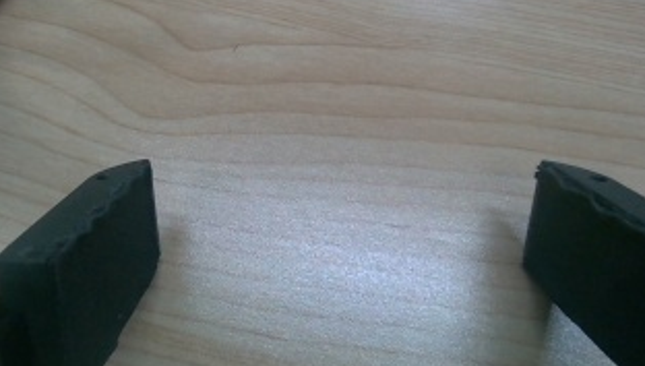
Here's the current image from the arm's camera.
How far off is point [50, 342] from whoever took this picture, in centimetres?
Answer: Roughly 6.1 centimetres
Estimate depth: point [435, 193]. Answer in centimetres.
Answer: Roughly 11.2 centimetres
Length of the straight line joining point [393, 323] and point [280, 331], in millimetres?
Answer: Roughly 25 millimetres
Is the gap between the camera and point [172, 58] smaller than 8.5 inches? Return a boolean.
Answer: True
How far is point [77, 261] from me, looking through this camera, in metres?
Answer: Roughly 0.063 metres
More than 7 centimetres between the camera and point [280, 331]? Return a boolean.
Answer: True
